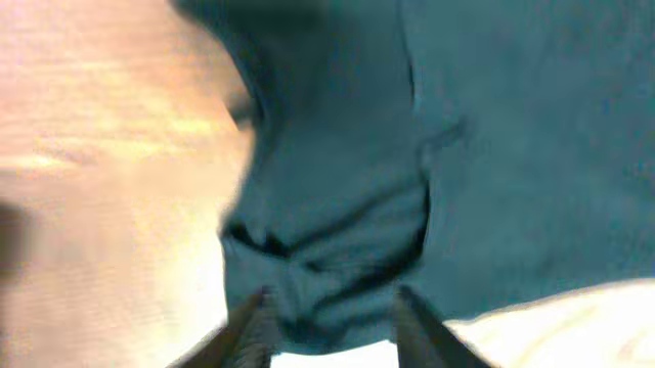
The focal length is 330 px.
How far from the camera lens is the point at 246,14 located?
0.773 ft

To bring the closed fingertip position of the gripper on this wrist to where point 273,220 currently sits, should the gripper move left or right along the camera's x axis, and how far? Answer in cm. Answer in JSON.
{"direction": "left", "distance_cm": 3.9}

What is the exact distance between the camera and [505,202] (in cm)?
25.5

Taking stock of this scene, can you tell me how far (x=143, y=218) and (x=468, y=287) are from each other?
0.243 meters

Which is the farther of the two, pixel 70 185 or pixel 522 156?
pixel 522 156

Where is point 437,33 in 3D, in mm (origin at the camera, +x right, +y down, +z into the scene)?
(81, -114, 249)

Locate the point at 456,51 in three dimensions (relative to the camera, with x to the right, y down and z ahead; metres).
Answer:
(0.096, -0.101, 0.250)

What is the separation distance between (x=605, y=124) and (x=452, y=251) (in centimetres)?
16.1

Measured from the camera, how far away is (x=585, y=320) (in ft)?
0.858

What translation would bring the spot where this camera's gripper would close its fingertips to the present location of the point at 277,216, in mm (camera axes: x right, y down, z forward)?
(-36, -11, 144)

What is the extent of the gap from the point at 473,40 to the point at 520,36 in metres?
0.039

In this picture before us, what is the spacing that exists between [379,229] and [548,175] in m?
0.141

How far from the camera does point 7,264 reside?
0.222 metres

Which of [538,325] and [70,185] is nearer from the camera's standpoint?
[70,185]

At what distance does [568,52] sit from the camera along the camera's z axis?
0.259m

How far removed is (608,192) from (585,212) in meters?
0.025

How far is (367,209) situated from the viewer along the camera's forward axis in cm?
24.5

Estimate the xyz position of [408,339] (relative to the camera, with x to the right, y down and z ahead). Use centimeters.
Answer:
(1.8, 3.6, 7.6)

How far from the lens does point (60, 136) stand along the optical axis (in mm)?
225

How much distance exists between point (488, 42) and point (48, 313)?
0.371 m

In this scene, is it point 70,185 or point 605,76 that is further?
point 605,76

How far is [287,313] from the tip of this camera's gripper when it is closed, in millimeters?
159

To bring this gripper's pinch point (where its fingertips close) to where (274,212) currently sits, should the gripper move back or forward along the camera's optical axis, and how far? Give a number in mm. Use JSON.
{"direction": "forward", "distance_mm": 144}

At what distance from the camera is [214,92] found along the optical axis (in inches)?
9.22

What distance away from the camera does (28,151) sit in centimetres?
22.3
